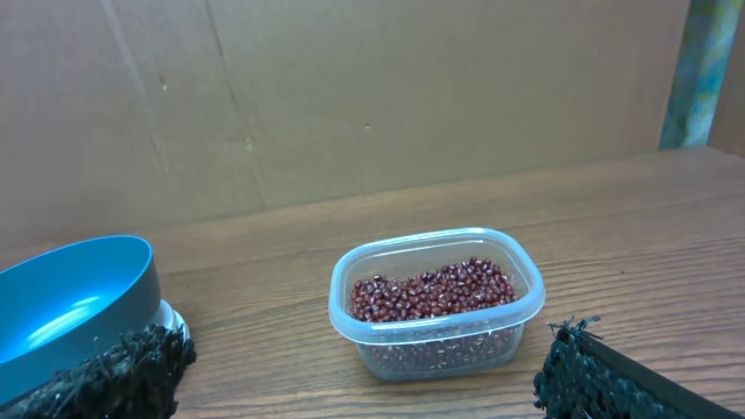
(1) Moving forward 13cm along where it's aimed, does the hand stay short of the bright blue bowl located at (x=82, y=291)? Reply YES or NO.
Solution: YES.
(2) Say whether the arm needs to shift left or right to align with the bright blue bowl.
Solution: Left.
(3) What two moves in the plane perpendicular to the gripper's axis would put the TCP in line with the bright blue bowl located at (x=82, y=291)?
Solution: Left by 29.1cm and down by 16.2cm.
